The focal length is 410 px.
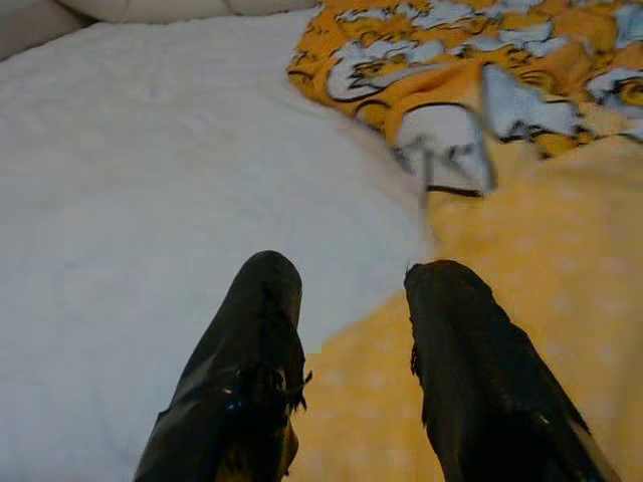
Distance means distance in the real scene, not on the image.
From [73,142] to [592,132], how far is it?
64.0cm

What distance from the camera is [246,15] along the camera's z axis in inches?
42.50

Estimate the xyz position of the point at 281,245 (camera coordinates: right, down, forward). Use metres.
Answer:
(-0.035, 0.005, 0.370)

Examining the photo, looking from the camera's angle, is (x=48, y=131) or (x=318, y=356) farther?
(x=48, y=131)

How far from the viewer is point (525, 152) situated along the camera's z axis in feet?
1.146

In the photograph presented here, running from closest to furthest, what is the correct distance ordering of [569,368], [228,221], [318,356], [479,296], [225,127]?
[479,296] < [569,368] < [318,356] < [228,221] < [225,127]

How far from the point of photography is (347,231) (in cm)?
37.6

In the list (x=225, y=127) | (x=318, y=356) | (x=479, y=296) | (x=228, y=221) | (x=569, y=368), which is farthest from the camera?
(x=225, y=127)

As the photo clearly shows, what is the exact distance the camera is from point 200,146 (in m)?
0.535

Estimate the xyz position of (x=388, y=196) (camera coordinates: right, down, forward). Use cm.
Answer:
(6.8, -4.3, 40.8)

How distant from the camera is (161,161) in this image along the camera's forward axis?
51.4 centimetres

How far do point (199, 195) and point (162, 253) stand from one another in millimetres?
93

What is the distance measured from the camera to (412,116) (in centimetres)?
40.3

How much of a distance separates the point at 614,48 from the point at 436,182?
52.9 centimetres

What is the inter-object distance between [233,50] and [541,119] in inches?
25.95

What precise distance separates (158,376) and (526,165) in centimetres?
32.9

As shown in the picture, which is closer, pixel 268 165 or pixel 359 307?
pixel 359 307

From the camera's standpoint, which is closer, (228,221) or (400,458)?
(400,458)

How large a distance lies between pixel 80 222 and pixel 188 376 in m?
0.432

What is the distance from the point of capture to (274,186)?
445 mm

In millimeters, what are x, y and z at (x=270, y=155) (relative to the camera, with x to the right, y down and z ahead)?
(-61, -103, 498)

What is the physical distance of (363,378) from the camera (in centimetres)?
25.0

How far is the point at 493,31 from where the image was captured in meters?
0.760
